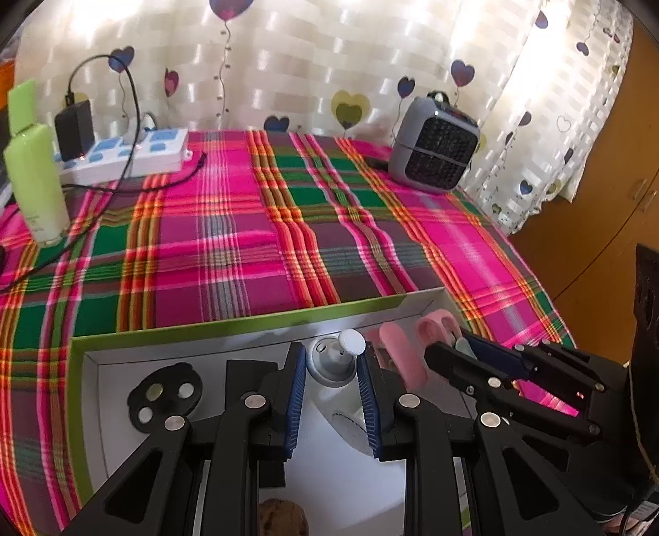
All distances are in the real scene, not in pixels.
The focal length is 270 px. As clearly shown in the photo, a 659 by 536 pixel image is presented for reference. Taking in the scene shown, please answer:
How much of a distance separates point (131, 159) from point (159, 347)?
0.686 ft

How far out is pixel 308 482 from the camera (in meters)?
0.108

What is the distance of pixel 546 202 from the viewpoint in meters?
0.718

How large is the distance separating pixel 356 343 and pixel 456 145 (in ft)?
1.050

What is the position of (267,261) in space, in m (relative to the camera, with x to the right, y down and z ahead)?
(-0.047, -0.005, 0.200)

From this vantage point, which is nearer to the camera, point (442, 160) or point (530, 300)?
point (530, 300)

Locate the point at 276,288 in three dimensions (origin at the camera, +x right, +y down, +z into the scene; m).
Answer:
(-0.038, 0.014, 0.186)

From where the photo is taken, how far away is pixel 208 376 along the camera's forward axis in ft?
0.432

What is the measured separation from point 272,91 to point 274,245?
0.959 feet

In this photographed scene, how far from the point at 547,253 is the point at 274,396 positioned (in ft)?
3.535

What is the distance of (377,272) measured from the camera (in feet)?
0.743

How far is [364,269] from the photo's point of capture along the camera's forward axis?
0.735 feet

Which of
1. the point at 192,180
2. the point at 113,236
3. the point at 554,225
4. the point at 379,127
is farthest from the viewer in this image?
the point at 554,225

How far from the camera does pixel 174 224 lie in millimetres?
198

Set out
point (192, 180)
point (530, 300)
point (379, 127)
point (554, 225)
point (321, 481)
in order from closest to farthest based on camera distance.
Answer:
point (321, 481) < point (192, 180) < point (530, 300) < point (379, 127) < point (554, 225)

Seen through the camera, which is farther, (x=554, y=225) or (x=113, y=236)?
(x=554, y=225)

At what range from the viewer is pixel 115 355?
0.108 m

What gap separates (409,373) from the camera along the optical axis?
0.473 feet

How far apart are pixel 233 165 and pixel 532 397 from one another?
399mm

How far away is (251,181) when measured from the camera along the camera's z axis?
267mm

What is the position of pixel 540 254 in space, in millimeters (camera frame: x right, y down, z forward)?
(796, -62, 781)

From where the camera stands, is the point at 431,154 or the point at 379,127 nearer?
the point at 431,154

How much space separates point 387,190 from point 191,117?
31.7 cm
